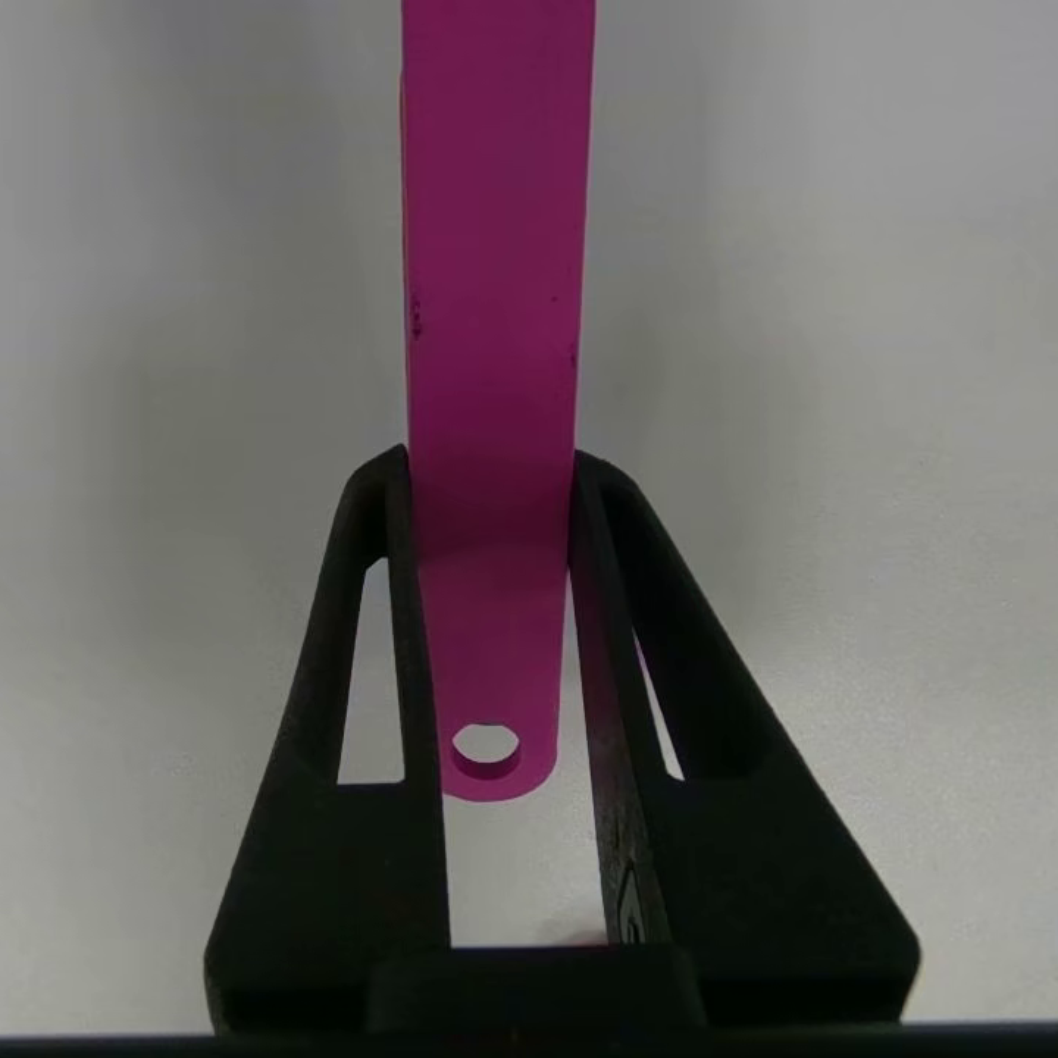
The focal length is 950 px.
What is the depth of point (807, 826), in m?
0.07
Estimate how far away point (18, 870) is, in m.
0.17
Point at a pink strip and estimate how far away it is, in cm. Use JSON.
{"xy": [498, 369], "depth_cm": 10.7}
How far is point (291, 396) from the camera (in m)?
0.15
